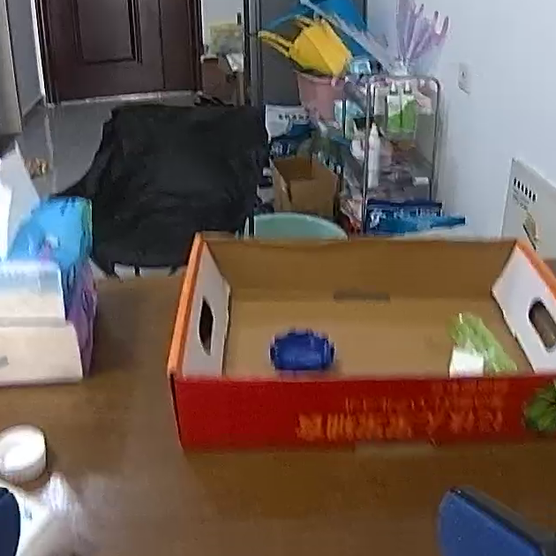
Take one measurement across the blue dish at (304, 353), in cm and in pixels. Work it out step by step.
Real span ≈ 5.6 cm
Edge pixels: (268, 351), (334, 351)
Span in the image = 334 − 268 = 66 px
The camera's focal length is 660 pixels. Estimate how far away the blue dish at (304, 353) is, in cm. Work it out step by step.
Distance from the camera = focal length × real span / span in the image = 660 × 5.6 / 66 = 56.0 cm
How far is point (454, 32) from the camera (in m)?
1.813
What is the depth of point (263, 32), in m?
2.642
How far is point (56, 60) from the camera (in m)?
4.386
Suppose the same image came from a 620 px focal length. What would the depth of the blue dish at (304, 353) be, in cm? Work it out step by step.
Distance from the camera = focal length × real span / span in the image = 620 × 5.6 / 66 = 52.6 cm
